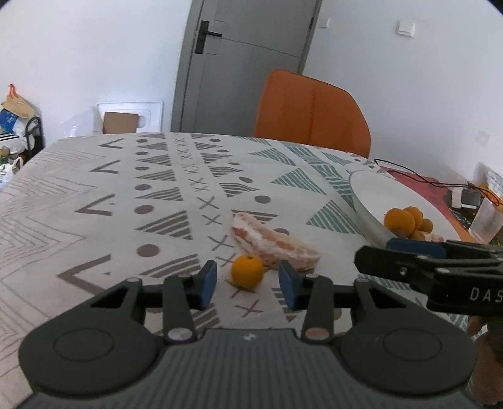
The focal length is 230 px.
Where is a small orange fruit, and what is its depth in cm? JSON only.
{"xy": [247, 271], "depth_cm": 16.1}
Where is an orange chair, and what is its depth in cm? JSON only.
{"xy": [311, 110], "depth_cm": 73.3}
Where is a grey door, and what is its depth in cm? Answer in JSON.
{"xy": [245, 63], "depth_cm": 135.7}
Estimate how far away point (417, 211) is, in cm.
26.7
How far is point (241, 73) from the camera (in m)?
1.397
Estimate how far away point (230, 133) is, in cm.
164.5
